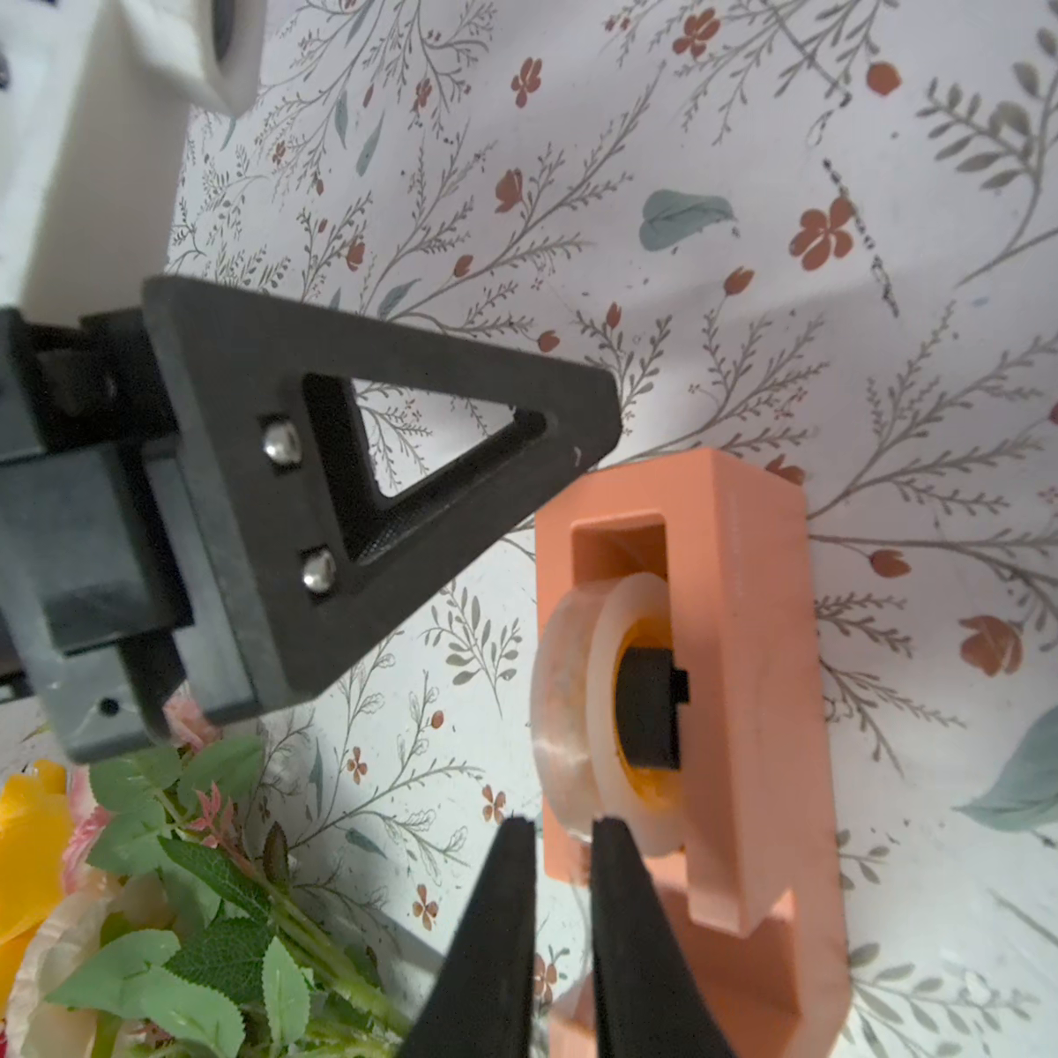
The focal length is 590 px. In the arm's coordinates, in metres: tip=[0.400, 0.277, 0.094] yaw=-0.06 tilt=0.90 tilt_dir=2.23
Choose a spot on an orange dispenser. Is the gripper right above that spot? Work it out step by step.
Orange dispenser: at (696, 519)
Where the gripper would land: (634, 825)
Gap right in the image ≈ 0.015 m
Gap up in the image ≈ 0.052 m
Image right, in the arm's axes = (cos(yaw), sin(yaw)) = (cos(-0.06), sin(-0.06)) = (0.998, -0.060)
Image up, in the arm's axes = (-sin(yaw), cos(yaw)) = (0.060, 0.998)
Move = gap right × image right + gap up × image up = 0.015 × (0.998, -0.060) + 0.052 × (0.060, 0.998) = (0.018, 0.051) m
New position = tip + move = (0.400, 0.277) + (0.018, 0.051) = (0.418, 0.328) m
Length of the move = √(0.018² + 0.051²) = 0.054 m
Lined up (within 0.02 m)? 0.054 ≥ 0.02, so no
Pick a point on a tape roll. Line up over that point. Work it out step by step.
Tape roll: at (613, 614)
Where the gripper would land: (634, 825)
Gap right in the image ≈ 0.001 m
Gap up in the image ≈ 0.036 m
Image right, in the arm's axes = (cos(yaw), sin(yaw)) = (cos(-0.06), sin(-0.06)) = (0.998, -0.060)
Image up, in the arm's axes = (-sin(yaw), cos(yaw)) = (0.060, 0.998)
Move = gap right × image right + gap up × image up = 0.001 × (0.998, -0.060) + 0.036 × (0.060, 0.998) = (0.003, 0.036) m
New position = tip + move = (0.400, 0.277) + (0.003, 0.036) = (0.403, 0.313) m
Length of the move = √(0.003² + 0.036²) = 0.036 m
Lined up before the move (within 0.02 m)? 0.036 ≥ 0.02, so no
